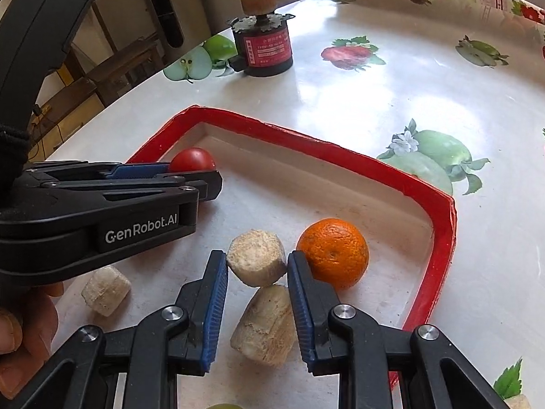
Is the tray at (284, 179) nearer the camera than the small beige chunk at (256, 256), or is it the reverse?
small beige chunk
